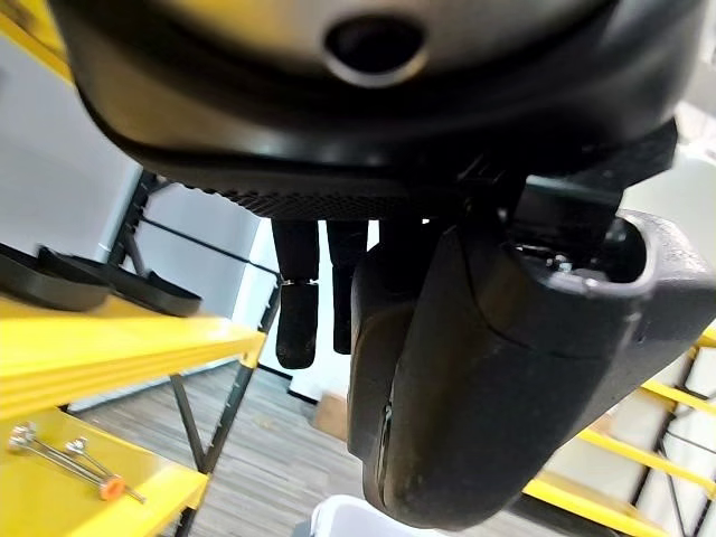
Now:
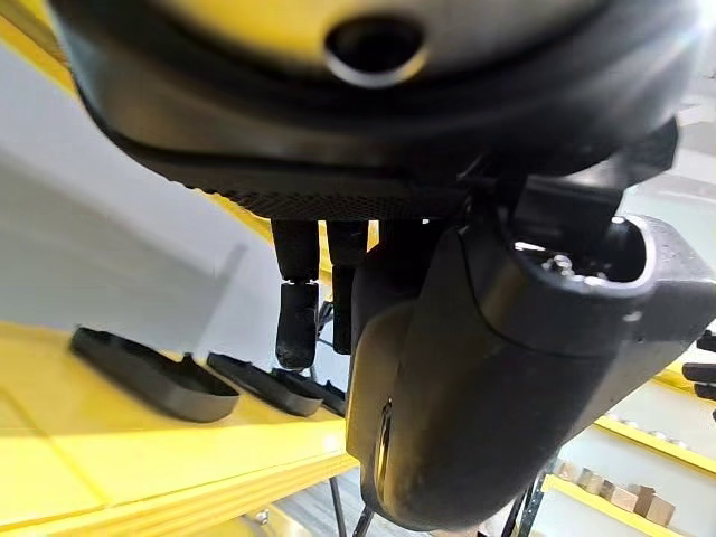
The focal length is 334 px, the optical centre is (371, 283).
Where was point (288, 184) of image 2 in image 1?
on the gripper
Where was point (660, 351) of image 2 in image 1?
on the gripper
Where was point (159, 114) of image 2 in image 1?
on the gripper
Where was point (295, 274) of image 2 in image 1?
on the gripper
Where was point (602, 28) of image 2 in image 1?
on the gripper
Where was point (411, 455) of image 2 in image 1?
on the gripper
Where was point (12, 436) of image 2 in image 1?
out of view
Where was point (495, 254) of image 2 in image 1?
on the gripper
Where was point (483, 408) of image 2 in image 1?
on the gripper
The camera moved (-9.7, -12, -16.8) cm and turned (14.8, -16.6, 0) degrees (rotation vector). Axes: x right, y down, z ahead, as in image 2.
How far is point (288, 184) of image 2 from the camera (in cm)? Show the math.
Same point in image 1: it moves with the camera, so can't triangulate
Depth by eye: about 6.0 cm
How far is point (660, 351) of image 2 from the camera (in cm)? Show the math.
Same point in image 1: it moves with the camera, so can't triangulate
Depth by eye: about 6.7 cm
